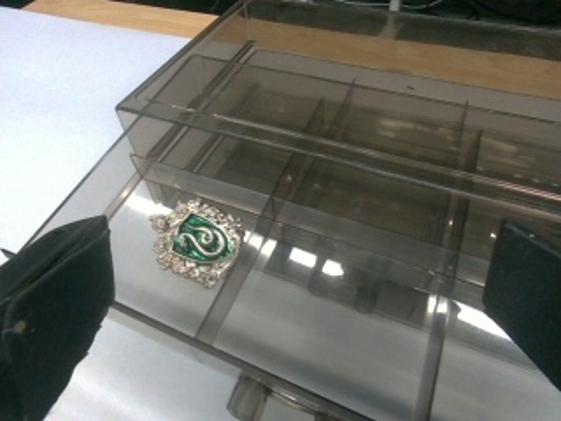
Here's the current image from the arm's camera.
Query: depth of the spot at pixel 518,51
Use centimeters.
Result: Looks like 21.5 centimeters.
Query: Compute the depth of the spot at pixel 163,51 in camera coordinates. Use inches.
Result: The spot at pixel 163,51 sits about 16.0 inches away.
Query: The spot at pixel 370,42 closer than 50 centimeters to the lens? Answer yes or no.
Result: Yes.
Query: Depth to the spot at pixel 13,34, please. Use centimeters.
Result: About 45.1 centimeters from the camera.
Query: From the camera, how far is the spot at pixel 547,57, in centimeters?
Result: That's 21.1 centimeters.
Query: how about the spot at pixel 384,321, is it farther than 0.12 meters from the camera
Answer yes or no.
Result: Yes.
